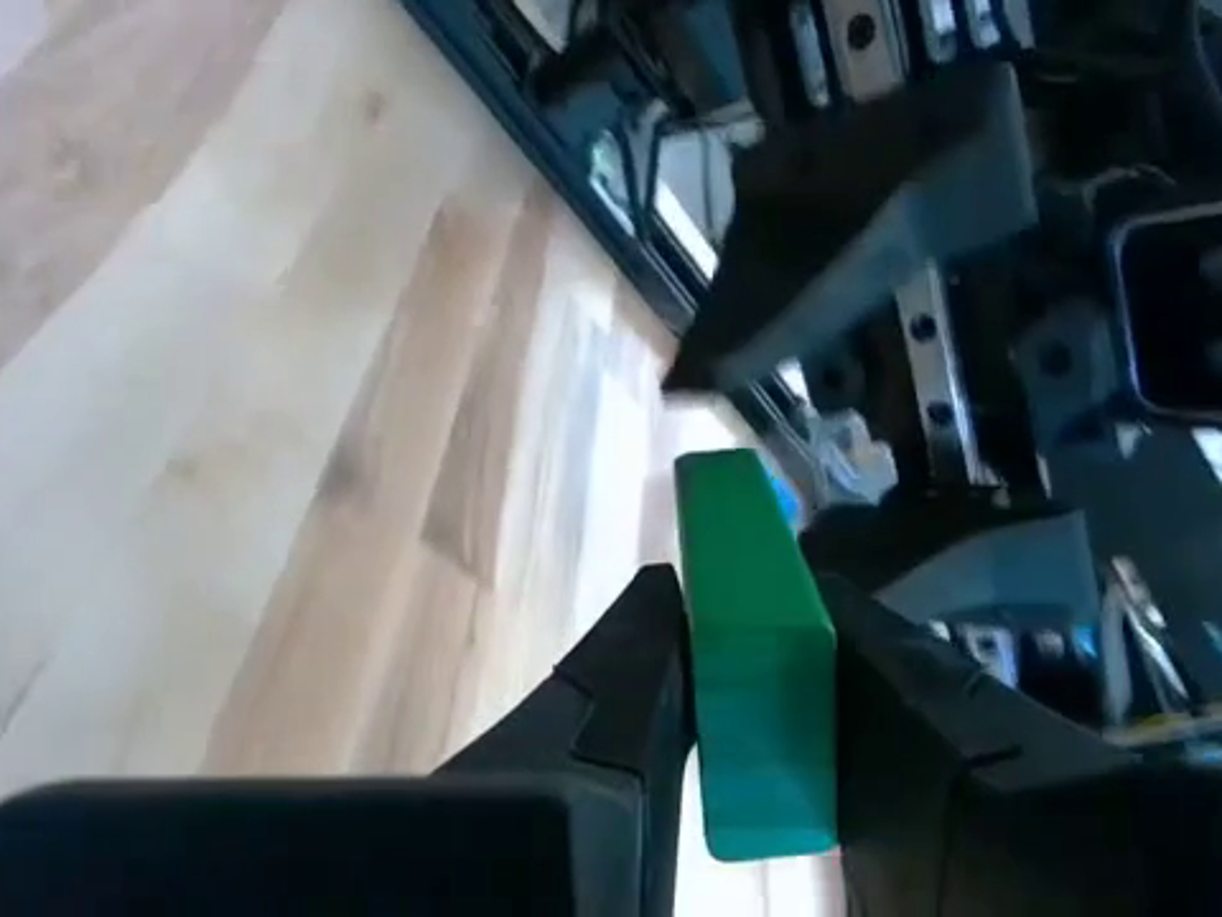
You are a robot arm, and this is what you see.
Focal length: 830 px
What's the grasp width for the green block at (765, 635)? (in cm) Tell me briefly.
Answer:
The span of the green block at (765, 635) from edge to edge is 1.5 cm.
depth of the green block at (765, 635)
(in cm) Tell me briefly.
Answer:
In camera coordinates, the green block at (765, 635) has a depth of 8.7 cm.
